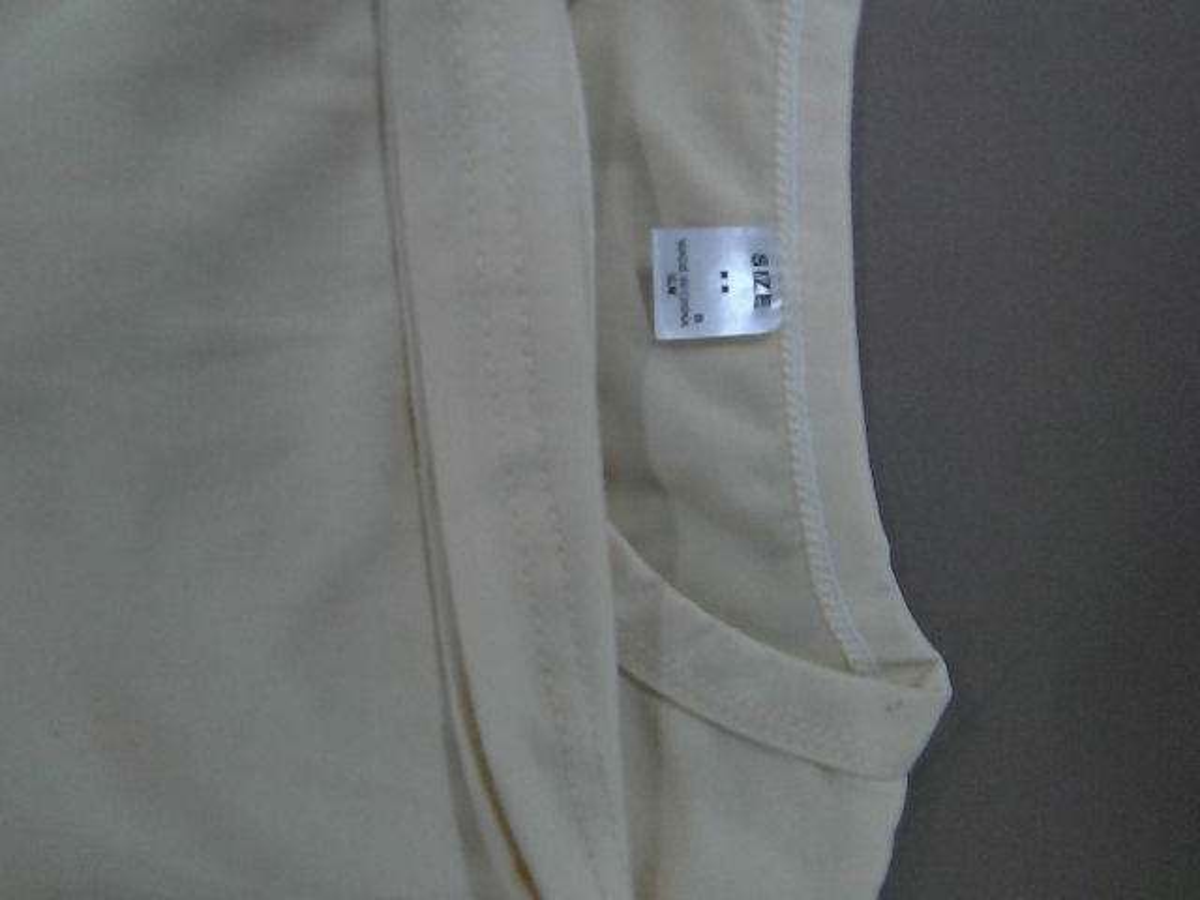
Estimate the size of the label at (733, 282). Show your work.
Real span: about 2.5 cm
Edges: (655, 285), (779, 281)
Span in pixels = sqrt((779 - 655)^2 + (285 - 281)^2) = 124 px
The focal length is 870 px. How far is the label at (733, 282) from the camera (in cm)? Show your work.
Distance from the camera = focal length * real span / span in pixels = 870 * 2.5 / 124 = 17.5 cm
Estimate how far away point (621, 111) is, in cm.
16.1
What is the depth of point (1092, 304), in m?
0.181
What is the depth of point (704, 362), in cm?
16.4
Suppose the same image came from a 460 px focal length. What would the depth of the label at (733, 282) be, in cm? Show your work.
Distance from the camera = focal length * real span / span in pixels = 460 * 2.5 / 124 = 9.3 cm
